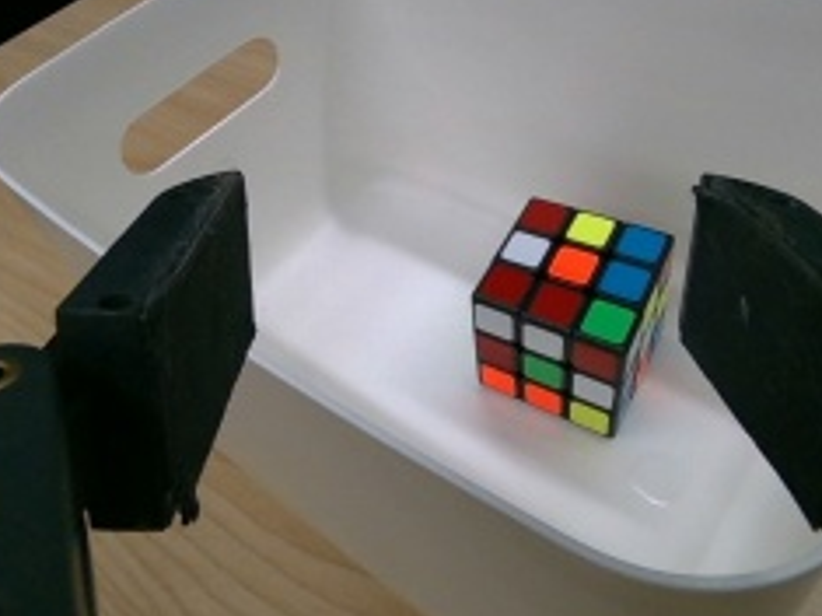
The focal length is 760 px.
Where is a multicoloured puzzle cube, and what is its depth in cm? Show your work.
Pixel: (571, 288)
Edges: (529, 404), (607, 217)
Size in pixels = √((607 − 529)² + (404 − 217)²) = 203 px
Real size ≈ 7.7 cm
Depth = focal length × real size ÷ size in pixels = 760 × 7.7 ÷ 203 = 28.8 cm
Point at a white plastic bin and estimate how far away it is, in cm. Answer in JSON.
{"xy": [515, 64], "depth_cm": 31.0}
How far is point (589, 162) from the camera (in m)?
0.32
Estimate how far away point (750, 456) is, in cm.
27.2
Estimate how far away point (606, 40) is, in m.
0.28
